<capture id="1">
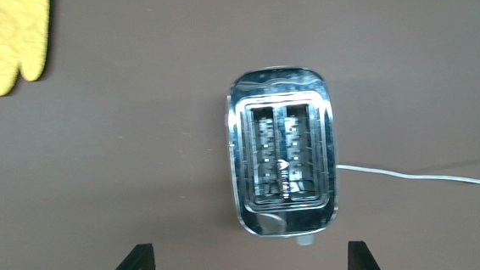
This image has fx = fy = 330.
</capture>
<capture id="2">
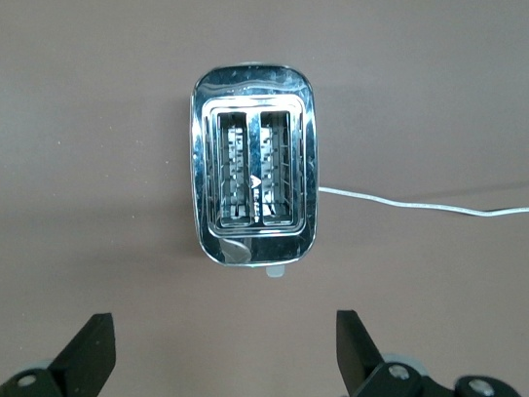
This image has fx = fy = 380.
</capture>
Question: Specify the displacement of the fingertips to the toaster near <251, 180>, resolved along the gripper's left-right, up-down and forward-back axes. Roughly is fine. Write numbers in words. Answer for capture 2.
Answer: right: fifteen millimetres, up: twenty-four millimetres, forward: three hundred thirteen millimetres

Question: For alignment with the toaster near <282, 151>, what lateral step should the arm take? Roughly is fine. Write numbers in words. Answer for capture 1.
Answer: right: twenty-eight millimetres

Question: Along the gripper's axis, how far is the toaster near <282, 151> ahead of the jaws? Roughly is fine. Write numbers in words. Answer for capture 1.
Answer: three hundred twenty millimetres

